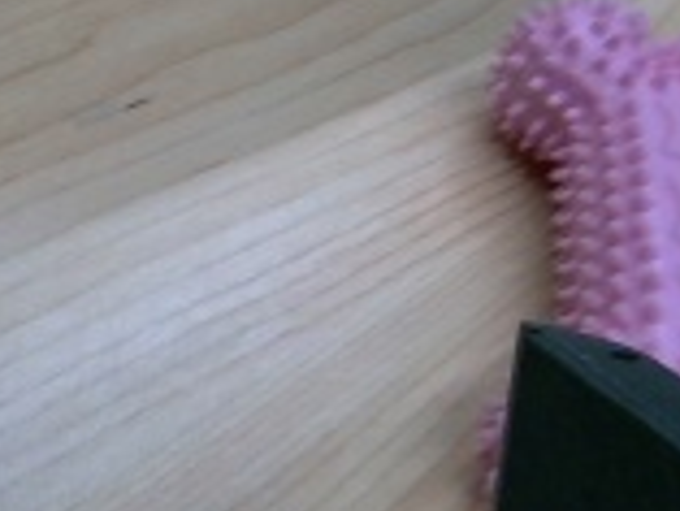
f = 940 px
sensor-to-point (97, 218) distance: 0.176 m
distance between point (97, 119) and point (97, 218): 0.026 m
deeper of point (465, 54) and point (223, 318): point (465, 54)
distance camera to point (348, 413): 0.167 m
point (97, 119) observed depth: 0.191 m
